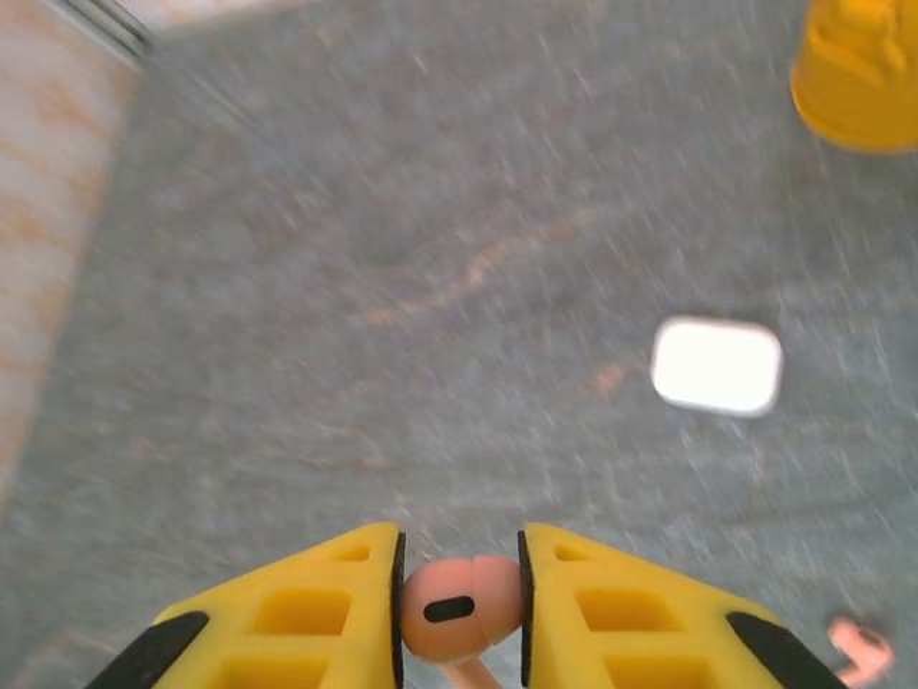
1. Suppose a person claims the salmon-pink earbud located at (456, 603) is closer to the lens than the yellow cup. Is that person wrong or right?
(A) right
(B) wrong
A
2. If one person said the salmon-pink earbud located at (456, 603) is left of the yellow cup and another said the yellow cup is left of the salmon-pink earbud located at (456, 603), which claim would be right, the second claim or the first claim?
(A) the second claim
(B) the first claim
B
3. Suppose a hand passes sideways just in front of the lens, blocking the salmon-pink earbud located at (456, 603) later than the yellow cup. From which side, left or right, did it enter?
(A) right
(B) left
A
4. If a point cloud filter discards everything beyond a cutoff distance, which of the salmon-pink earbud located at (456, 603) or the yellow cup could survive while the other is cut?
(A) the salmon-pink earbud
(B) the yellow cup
A
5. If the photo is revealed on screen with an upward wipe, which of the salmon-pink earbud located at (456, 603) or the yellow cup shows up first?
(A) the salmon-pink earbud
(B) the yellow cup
A
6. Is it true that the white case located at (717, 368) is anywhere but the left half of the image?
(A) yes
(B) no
A
